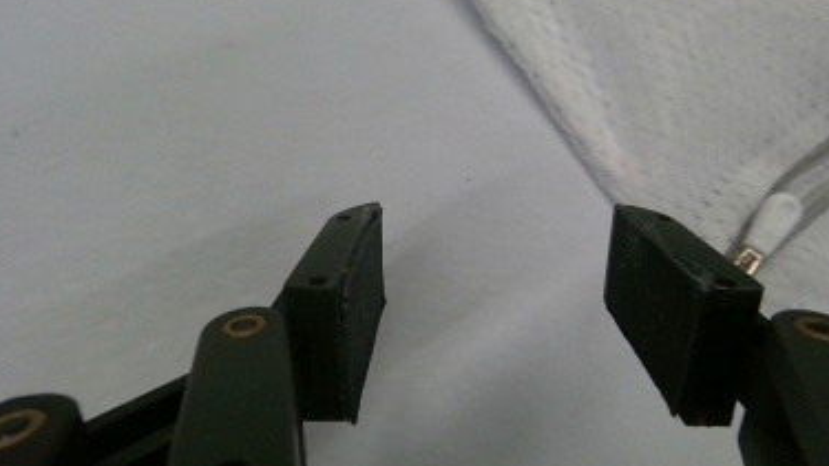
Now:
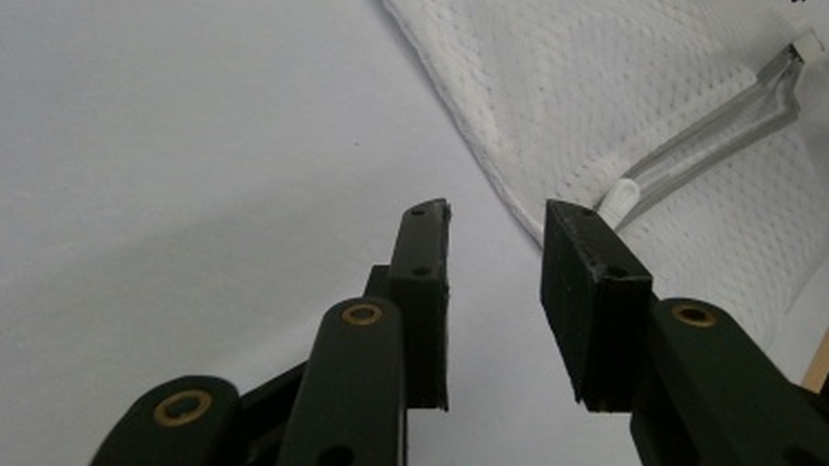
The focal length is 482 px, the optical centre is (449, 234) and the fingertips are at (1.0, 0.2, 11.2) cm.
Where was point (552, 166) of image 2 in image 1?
[687, 185]
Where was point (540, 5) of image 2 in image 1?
[660, 3]
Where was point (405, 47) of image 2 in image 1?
[513, 70]
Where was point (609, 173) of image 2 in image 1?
[755, 185]
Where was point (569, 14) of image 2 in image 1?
[694, 7]
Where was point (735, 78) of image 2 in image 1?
out of view
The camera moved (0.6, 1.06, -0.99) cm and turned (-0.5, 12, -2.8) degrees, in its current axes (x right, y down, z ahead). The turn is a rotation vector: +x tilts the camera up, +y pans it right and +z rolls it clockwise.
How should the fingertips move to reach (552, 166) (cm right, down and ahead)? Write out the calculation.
In image 1: (687, 185)
Lens distortion: small
Without the rotation = (687, 185) rotated by (0.5, -12, 2.8) degrees = (574, 193)
Parallax in y = 193 - 166 = 27 px
Pixels from centre = 193 - 234 = -41 px
Depth = (focal length * move down - pixels from centre * move ahead) / parallax = (482 * 1.06 - (-41) * (-0.99)) / 27 = (510.92 - 40.59) / 27 = 470.33 / 27 = 17.4 cm
Right of the camera = (x - centre x) * depth / focal length = (552 - 449) * 17.4 / 482 = 3.7 cm
Down from the camera = (y - centre y) * depth / focal length = (166 - 234) * 17.4 / 482 = -2.5 cm
From the fingertips = (right, down, depth) - fingertips = (3.7, -2.5, 17.4) - (1.0, 0.2, 11.2) = (2.7, -2.7, 6.2) cm
If I closed now, would that point be between the fingertips? no
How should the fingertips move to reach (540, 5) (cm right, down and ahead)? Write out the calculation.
In image 1: (660, 3)
Lens distortion: small, but the parallax is too slight for a reliable depth
Depth by eye ~ 20.0 cm
Right of the camera = (x - centre x) * depth / focal length = (540 - 449) * 20.0 / 482 = 3.8 cm
Down from the camera = (y - centre y) * depth / focal length = (5 - 234) * 20.0 / 482 = -9.5 cm
From the fingertips = (right, down, depth) - fingertips = (3.8, -9.5, 20.0) - (1.0, 0.2, 11.2) = (2.8, -9.7, 8.8) cm
If I closed now, would that point be between the fingertips? no
